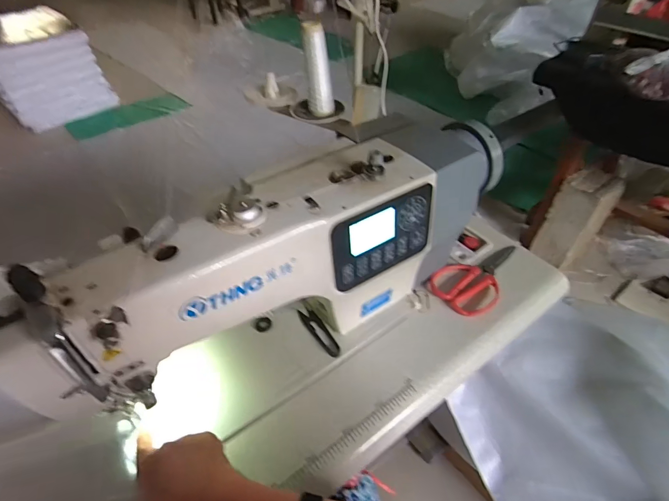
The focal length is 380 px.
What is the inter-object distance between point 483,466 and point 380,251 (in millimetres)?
502

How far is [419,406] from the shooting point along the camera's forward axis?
1.615ft

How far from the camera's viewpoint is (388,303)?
57.9 cm

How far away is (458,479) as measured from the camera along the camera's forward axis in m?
1.003

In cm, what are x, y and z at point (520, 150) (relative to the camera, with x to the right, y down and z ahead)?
(84.0, -45.5, 174.6)

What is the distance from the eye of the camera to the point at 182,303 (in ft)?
1.149

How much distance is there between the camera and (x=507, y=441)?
2.317 feet

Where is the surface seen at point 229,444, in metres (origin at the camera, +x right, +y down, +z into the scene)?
(-0.122, 0.225, 0.444)

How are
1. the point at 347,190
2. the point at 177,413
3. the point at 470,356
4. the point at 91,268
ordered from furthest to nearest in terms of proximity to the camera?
1. the point at 470,356
2. the point at 177,413
3. the point at 347,190
4. the point at 91,268

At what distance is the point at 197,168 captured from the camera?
2302 millimetres

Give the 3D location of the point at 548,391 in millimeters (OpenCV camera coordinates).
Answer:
(390, 257, 703)

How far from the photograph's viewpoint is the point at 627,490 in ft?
1.955

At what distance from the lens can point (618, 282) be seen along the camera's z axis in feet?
5.035

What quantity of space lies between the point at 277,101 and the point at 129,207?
4.982 feet

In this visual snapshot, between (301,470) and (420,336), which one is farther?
(420,336)

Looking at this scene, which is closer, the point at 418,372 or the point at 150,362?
the point at 150,362

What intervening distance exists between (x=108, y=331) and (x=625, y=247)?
187.0cm

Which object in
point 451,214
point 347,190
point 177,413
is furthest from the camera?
point 451,214

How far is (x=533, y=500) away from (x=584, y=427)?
0.494ft

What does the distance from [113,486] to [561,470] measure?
0.679 m

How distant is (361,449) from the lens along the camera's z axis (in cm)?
45.4

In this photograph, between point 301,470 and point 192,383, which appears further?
point 192,383

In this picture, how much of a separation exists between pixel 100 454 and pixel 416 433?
2.820 feet
